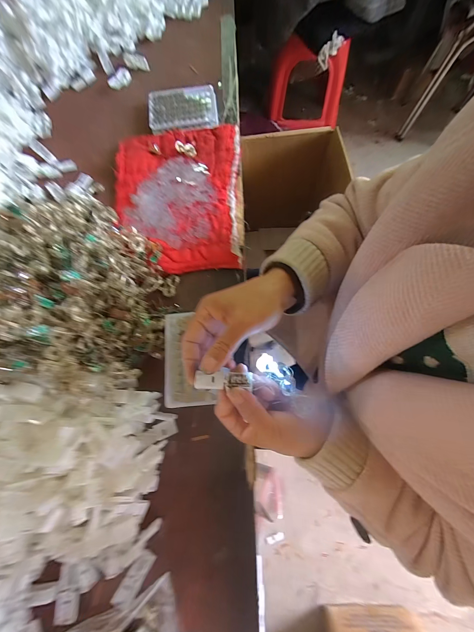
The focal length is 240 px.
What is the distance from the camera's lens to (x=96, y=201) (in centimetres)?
42.7

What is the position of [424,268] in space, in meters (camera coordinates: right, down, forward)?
(0.135, -0.034, 0.175)

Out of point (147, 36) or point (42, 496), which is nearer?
point (42, 496)

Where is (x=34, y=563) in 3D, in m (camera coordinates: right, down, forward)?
(-0.234, 0.285, 0.282)

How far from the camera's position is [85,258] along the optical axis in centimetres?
33.2

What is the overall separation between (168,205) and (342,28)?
1.157 m

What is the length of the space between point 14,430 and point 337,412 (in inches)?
14.30

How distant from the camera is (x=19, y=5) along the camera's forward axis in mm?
498

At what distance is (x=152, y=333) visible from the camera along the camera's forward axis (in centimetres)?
36.4

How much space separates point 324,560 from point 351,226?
3.678ft

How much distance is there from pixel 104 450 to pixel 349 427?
0.280m

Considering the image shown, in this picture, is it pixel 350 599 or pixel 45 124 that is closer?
pixel 45 124

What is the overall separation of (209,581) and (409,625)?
0.932 meters

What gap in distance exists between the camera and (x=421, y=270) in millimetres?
177

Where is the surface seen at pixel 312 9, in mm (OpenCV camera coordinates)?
(263, -1068, 850)

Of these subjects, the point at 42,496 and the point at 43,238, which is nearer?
the point at 42,496

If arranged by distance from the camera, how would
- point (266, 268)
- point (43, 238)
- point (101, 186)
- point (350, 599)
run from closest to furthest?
point (266, 268) → point (43, 238) → point (101, 186) → point (350, 599)

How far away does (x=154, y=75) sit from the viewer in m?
0.546

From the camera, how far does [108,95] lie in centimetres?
53.1

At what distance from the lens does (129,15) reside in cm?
56.4

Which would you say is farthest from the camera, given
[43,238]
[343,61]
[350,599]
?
[343,61]

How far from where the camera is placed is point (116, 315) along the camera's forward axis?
34.5 cm

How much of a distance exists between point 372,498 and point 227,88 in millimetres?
728
